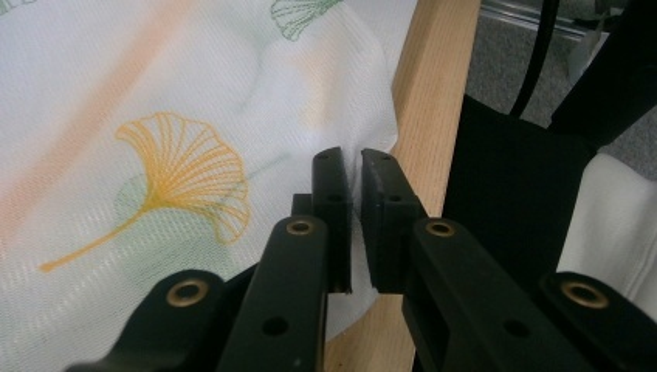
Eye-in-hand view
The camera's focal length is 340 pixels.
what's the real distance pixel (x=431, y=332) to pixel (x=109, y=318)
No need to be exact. Approx. 9 cm
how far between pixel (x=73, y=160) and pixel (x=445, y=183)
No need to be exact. Approx. 14 cm
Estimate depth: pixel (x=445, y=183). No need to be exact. Approx. 14 cm
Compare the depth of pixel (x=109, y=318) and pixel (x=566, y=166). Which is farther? Pixel (x=566, y=166)
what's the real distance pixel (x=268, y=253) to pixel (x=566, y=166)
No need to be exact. Approx. 26 cm
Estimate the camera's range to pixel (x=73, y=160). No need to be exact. Approx. 11 cm
